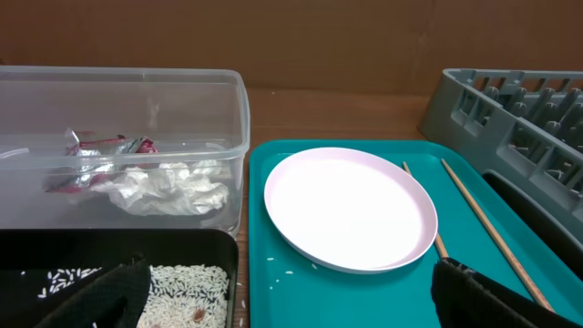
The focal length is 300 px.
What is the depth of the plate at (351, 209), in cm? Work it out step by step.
True size ≈ 18.2 cm
Opposite edges: (264, 189), (435, 232)
Apparent size = √((435 - 264)² + (232 - 189)²) = 176 px
Distance = focal length × true size / apparent size = 300 × 18.2 / 176 = 31.0 cm
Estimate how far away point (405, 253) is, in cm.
28.5
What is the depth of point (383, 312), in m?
0.245
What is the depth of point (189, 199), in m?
0.282
